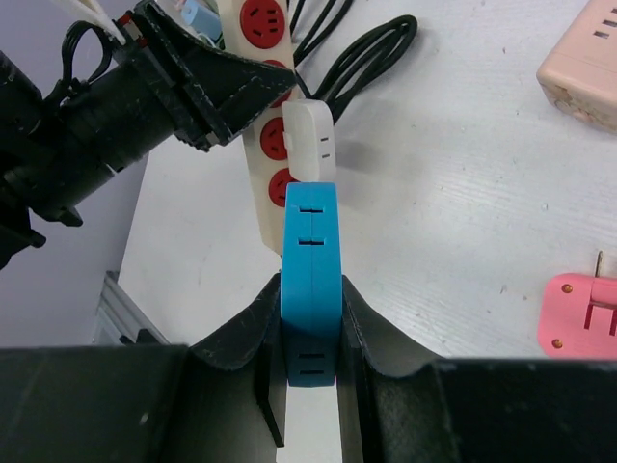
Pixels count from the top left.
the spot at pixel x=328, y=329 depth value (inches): 4
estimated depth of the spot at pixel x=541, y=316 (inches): 10
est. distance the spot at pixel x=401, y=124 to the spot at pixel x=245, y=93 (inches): 6
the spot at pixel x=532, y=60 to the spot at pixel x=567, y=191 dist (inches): 4
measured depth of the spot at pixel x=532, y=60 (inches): 11
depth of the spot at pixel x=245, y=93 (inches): 11
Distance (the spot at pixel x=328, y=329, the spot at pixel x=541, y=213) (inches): 9
